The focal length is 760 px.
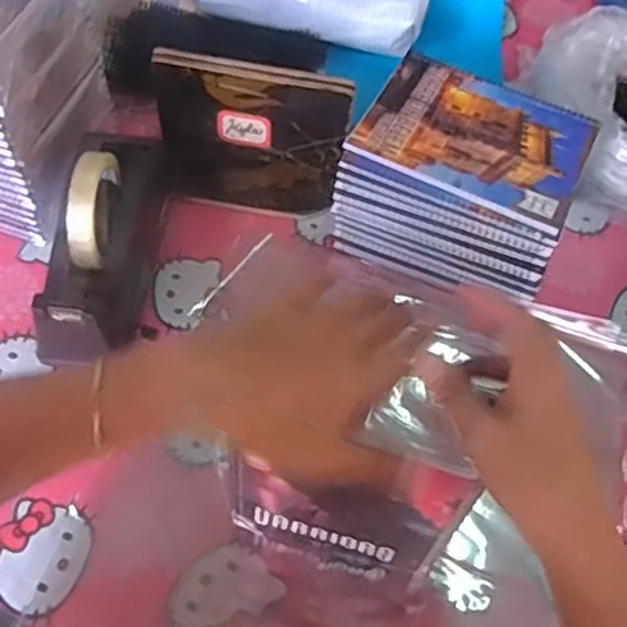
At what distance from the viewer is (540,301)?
2.389ft

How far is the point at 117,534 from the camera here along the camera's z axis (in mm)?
612

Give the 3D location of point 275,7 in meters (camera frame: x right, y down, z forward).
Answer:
(-0.047, -0.381, 0.912)

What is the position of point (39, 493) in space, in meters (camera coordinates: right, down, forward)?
(-0.221, 0.144, 0.621)

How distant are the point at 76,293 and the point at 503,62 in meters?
0.616

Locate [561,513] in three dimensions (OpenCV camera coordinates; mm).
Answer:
(119, 96, 377)

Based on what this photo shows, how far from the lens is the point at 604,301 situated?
0.746 m

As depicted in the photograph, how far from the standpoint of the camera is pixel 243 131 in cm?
77.8

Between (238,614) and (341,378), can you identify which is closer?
(341,378)

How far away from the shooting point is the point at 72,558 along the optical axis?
600mm

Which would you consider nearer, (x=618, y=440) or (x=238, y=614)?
(x=238, y=614)

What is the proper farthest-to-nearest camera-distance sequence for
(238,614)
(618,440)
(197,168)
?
(197,168) → (618,440) → (238,614)

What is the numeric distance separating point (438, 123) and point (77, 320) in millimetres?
367

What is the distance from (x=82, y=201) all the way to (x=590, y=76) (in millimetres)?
554

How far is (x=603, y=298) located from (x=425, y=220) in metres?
0.201

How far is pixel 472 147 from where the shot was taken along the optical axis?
68.1cm

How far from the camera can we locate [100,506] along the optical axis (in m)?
0.617

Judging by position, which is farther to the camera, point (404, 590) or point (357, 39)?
point (357, 39)

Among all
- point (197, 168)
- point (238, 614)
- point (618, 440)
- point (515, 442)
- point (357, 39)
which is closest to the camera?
point (515, 442)

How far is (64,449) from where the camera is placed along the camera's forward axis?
374 millimetres

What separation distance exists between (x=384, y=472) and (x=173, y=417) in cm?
11.7

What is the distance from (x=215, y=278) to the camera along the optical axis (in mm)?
737

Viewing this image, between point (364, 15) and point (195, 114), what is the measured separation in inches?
10.18
